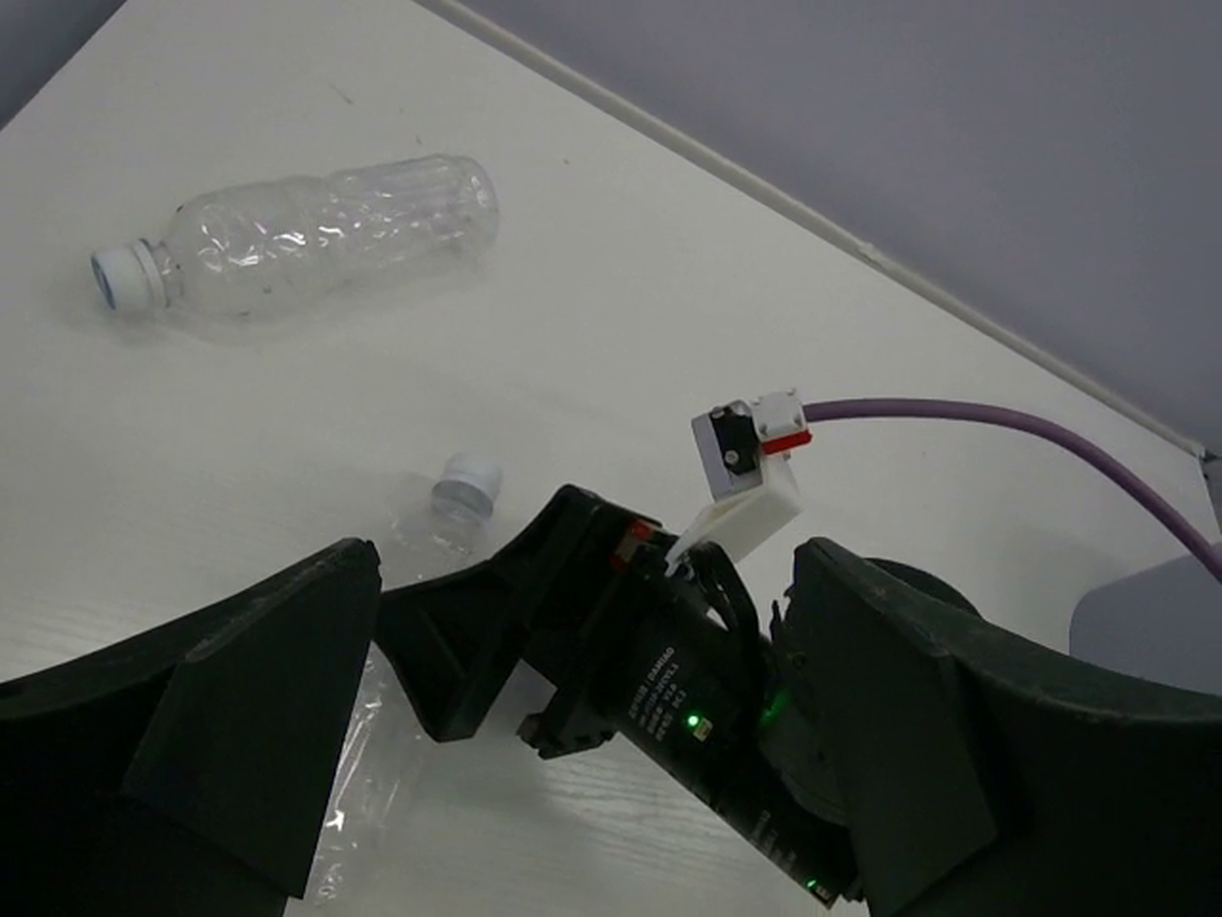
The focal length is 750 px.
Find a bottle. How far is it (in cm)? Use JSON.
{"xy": [252, 249], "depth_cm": 37.0}
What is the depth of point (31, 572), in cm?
30.9
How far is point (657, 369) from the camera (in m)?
0.520
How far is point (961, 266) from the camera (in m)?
0.743
